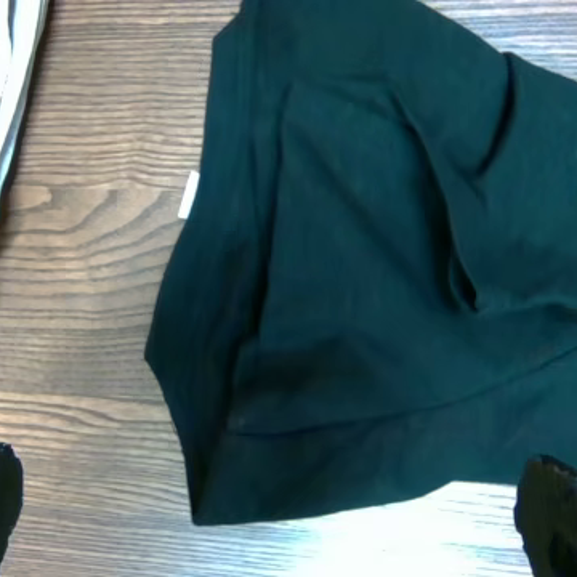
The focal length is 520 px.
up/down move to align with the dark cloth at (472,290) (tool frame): 4.9cm down.
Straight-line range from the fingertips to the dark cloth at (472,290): 21.0cm.
